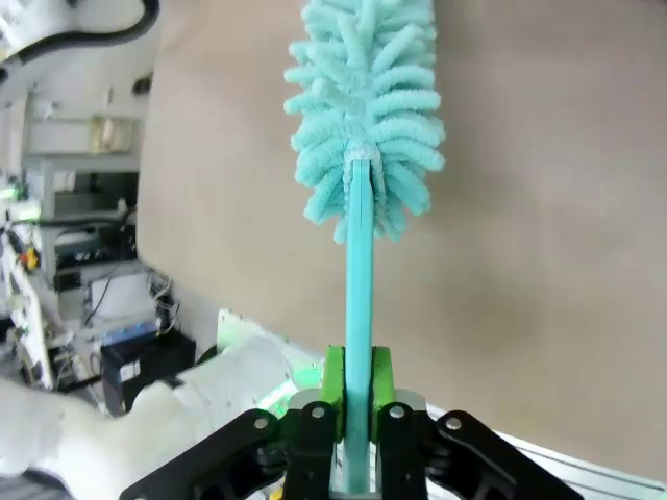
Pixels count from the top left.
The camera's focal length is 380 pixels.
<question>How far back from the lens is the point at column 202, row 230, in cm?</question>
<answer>Looks like 52.7 cm.</answer>
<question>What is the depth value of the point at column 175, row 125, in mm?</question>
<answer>Close to 528 mm.</answer>
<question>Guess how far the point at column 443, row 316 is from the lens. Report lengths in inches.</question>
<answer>Close to 12.7 in.</answer>
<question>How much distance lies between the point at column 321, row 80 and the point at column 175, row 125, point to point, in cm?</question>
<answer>About 48.2 cm apart.</answer>
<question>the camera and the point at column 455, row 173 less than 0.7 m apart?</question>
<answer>yes</answer>
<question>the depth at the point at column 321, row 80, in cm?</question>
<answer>Its depth is about 12.7 cm.</answer>
